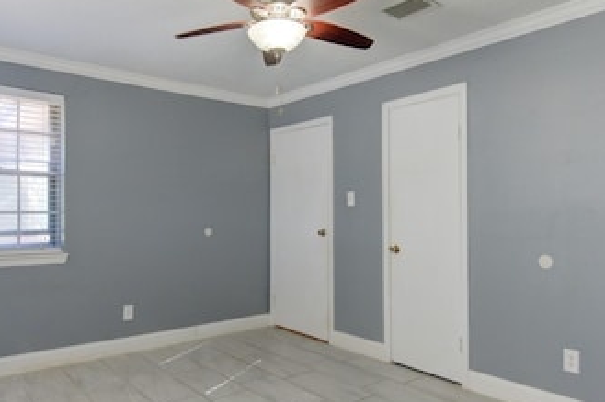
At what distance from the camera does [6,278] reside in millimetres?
3422

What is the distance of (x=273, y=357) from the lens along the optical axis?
399 centimetres

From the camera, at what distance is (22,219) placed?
353 centimetres

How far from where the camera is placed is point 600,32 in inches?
112

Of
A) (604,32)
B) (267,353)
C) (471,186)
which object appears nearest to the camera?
(604,32)

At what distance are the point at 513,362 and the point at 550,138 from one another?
1452 mm

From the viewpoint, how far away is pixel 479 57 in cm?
340

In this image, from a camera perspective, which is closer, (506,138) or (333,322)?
(506,138)

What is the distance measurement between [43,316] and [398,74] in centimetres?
341

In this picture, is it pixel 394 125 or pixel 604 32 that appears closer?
pixel 604 32

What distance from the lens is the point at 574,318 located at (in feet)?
9.53

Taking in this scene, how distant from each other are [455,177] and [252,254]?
2.29 m

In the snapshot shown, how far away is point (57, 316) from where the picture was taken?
3.65m

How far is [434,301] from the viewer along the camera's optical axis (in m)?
3.63

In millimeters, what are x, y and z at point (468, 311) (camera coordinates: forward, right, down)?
(3413, 1150, 778)

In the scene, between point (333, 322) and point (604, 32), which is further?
point (333, 322)

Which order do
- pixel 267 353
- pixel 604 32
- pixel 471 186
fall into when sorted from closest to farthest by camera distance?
pixel 604 32
pixel 471 186
pixel 267 353

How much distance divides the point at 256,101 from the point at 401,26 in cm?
215

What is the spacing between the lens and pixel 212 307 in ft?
15.1

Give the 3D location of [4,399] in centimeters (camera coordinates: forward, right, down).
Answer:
(296, -194, 129)

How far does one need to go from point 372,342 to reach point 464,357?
855 millimetres

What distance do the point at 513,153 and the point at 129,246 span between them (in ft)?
10.2

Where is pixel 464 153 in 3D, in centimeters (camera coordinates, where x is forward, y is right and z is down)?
(346, 114, -34)
